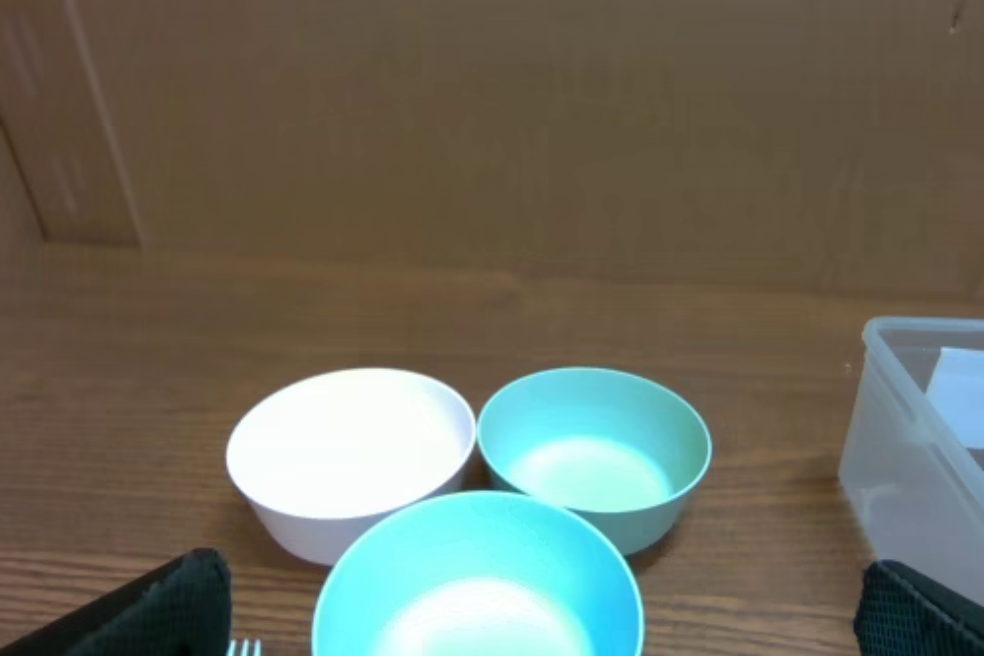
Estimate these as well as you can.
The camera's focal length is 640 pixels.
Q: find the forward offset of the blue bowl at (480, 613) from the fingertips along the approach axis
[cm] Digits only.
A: 13.0
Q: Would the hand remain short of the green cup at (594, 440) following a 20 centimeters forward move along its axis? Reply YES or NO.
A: YES
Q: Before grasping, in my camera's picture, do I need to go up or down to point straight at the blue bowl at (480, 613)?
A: down
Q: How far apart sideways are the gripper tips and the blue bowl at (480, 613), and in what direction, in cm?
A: left: 3.0
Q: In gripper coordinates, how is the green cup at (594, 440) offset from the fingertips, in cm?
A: right: 2.6 / down: 14.3 / forward: 25.5
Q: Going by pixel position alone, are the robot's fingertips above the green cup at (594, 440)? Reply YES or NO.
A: NO
